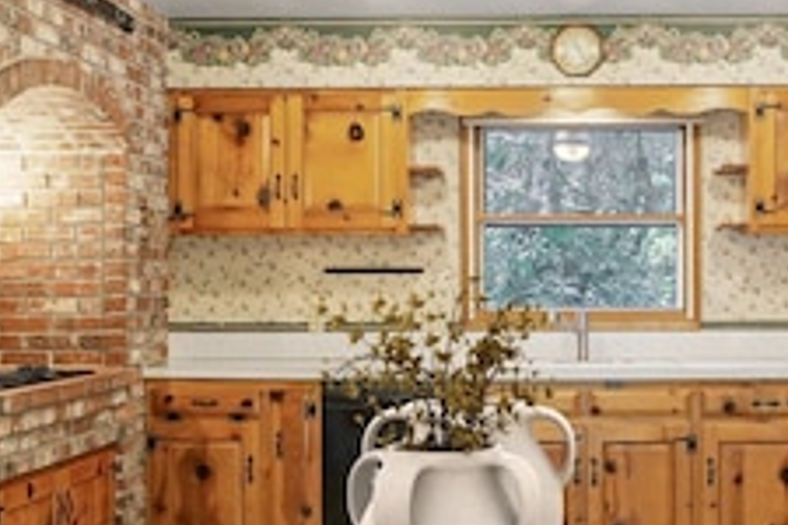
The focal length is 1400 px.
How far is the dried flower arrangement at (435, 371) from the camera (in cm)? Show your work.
Opposite edges: (323, 322), (548, 322)
Actual span ~ 28.4 cm
Span in the image = 548 - 323 = 225 px
Depth = focal length * actual span / span in the image = 1400 * 28.4 / 225 = 176.7 cm
